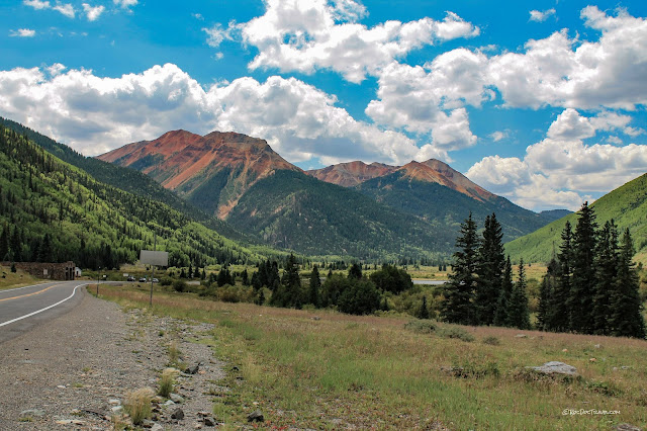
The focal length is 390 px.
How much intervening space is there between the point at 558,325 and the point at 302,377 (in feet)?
165

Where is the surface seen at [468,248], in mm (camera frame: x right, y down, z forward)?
(19221, 4353, 51406)

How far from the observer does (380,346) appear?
19.9 meters

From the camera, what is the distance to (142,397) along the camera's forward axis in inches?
322

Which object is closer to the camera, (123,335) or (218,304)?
(123,335)

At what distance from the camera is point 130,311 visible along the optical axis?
29812 millimetres

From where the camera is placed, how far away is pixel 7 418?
6.70 meters

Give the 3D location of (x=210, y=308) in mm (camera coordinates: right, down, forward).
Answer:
(-12139, 9961, 41781)

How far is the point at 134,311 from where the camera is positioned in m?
30.2

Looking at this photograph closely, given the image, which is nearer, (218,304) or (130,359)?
(130,359)

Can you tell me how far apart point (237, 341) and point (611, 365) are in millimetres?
18684

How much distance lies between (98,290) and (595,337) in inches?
2275

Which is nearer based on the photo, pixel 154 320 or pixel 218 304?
pixel 154 320

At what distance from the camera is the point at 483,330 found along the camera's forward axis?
35156 millimetres

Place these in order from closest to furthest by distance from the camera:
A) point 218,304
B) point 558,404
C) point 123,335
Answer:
point 558,404, point 123,335, point 218,304

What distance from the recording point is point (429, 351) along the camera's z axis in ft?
63.6

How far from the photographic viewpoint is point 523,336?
2995cm

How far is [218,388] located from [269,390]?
1.54 meters

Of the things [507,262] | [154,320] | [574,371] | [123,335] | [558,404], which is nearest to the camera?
[558,404]

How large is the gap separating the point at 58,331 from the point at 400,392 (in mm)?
14066

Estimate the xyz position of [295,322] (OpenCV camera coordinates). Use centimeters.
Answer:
(-230, 882, 3209)

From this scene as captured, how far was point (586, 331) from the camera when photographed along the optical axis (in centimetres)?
4597

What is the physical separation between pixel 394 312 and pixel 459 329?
95.0 feet
